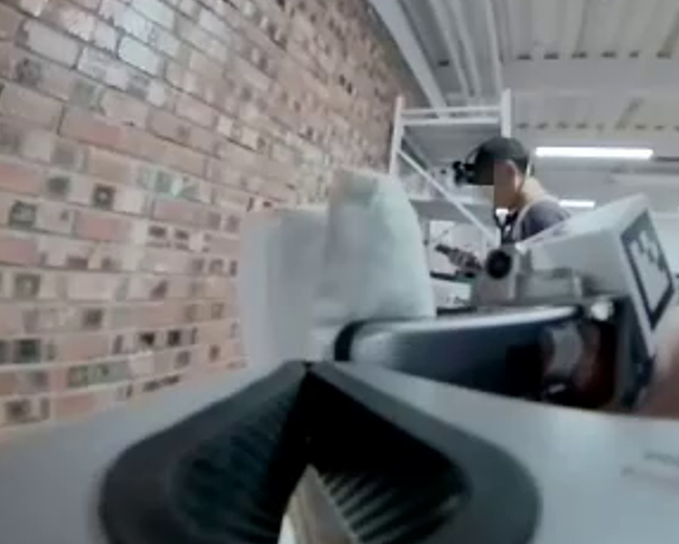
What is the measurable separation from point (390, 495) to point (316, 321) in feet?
0.20

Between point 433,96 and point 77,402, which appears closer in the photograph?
point 77,402

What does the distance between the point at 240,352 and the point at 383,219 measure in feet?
3.35

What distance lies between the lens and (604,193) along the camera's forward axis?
3.67 meters

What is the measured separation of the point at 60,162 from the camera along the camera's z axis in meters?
0.50

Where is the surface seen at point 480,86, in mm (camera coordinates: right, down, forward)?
(1199, -1445, 2598)

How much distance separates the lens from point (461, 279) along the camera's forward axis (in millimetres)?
1722

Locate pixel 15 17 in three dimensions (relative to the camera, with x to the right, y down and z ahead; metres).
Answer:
(-0.531, -0.394, 0.342)

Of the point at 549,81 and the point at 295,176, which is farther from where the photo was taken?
the point at 549,81

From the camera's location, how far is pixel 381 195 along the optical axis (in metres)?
0.12

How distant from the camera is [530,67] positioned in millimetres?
2469

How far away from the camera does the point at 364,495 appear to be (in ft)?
0.30

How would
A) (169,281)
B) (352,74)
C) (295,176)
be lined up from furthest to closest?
(352,74) > (295,176) > (169,281)

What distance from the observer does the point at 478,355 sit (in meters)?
0.13

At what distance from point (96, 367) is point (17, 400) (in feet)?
0.56

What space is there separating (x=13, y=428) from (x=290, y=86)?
3.830ft

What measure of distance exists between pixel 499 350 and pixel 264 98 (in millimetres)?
1022

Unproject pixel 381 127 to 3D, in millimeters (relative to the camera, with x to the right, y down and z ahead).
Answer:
(236, -756, 1792)

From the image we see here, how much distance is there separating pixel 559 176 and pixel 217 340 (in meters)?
4.08

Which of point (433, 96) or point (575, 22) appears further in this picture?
point (433, 96)

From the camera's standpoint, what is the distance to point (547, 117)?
3277mm

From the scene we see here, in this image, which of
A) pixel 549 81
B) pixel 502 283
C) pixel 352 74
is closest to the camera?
pixel 502 283

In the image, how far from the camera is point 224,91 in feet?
2.65
